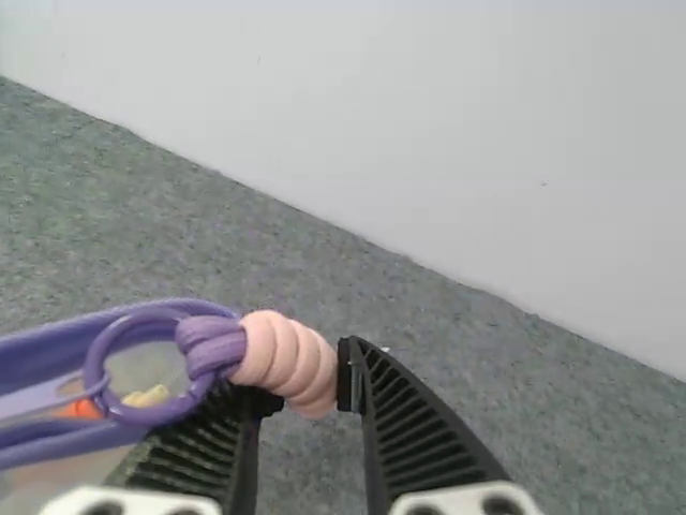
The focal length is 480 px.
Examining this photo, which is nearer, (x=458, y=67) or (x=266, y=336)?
(x=266, y=336)

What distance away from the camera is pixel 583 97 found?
1.222ft

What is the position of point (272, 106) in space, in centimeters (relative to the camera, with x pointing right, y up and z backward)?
(-7.8, 14.6, -46.7)

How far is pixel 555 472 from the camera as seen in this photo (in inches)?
14.93

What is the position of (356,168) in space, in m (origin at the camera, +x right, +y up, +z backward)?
(0.003, 0.089, -0.479)

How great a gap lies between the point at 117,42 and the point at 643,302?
57.3cm

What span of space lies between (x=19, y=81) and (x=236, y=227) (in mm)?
319

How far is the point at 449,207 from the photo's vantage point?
468mm

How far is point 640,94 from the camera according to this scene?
14.26 inches

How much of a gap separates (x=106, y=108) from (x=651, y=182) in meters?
0.533

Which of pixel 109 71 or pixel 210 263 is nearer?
pixel 210 263

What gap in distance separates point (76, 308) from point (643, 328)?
515mm

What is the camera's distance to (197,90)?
0.482 metres

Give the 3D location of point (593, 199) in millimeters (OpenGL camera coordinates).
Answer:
(208, 51, -420)

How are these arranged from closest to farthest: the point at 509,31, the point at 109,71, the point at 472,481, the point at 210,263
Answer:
the point at 472,481 < the point at 509,31 < the point at 210,263 < the point at 109,71

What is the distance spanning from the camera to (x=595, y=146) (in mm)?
393

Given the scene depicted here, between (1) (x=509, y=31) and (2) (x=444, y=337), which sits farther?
(2) (x=444, y=337)

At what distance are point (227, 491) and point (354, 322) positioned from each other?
1.146 feet

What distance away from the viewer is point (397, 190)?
1.567 feet

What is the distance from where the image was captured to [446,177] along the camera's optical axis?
452mm

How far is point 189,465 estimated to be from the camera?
8.2 centimetres

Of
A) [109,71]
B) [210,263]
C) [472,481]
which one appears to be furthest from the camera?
[109,71]

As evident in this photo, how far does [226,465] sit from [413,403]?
0.121 feet
